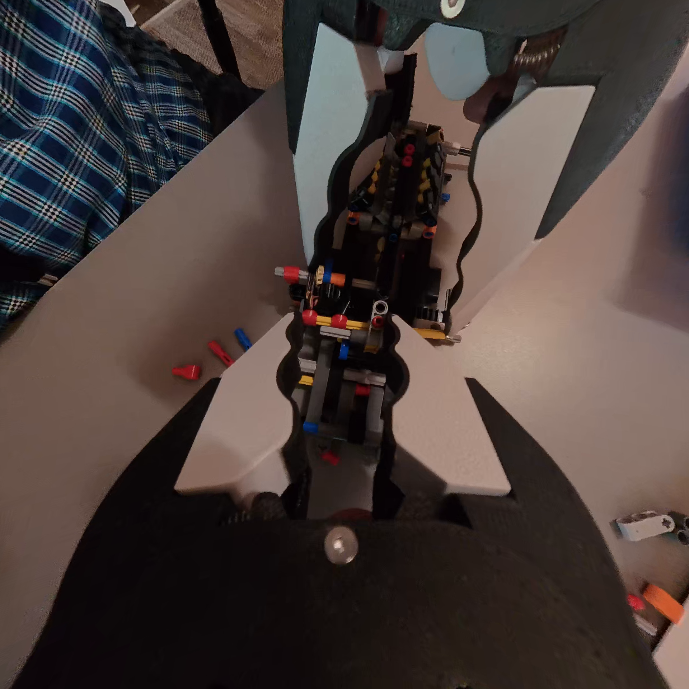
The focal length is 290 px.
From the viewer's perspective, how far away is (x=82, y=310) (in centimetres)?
18.4

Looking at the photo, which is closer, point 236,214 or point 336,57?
point 336,57

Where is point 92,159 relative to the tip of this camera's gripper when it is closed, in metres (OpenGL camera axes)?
(-0.159, 0.102, -0.030)

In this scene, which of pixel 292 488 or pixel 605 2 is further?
pixel 292 488

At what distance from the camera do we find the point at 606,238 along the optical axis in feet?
0.622

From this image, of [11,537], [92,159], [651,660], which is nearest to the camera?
[651,660]

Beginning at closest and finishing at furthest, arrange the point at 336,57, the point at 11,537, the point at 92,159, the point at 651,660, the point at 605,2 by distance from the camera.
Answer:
the point at 651,660, the point at 605,2, the point at 336,57, the point at 11,537, the point at 92,159

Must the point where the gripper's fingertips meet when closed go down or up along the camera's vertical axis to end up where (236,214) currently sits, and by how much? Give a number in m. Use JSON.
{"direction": "up", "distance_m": 0.075}

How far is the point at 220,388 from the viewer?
0.087 metres

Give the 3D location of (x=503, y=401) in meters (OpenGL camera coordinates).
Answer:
(0.092, -0.033, -0.168)

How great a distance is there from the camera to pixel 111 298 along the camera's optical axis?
7.30 inches

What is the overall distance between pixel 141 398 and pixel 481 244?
195mm

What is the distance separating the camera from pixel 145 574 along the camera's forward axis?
1.80 inches

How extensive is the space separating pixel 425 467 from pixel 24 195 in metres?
0.238

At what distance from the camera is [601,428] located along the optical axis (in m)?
0.163

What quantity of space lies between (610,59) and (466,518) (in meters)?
0.110

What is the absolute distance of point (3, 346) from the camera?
17.9 centimetres

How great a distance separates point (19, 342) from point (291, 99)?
0.215m

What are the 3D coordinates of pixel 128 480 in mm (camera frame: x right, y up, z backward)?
(-47, -30, -63)

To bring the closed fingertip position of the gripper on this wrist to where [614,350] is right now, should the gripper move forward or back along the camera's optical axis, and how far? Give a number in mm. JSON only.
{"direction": "forward", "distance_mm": 21}

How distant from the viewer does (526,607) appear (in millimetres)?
43

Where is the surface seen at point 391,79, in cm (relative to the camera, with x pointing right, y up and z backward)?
(2.4, 13.4, -14.6)

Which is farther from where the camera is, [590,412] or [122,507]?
[590,412]

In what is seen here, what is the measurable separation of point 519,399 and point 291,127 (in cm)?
17.8

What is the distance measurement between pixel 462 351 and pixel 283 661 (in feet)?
0.534

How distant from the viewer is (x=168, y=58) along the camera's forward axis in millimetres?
295

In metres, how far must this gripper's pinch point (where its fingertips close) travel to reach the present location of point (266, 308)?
0.059
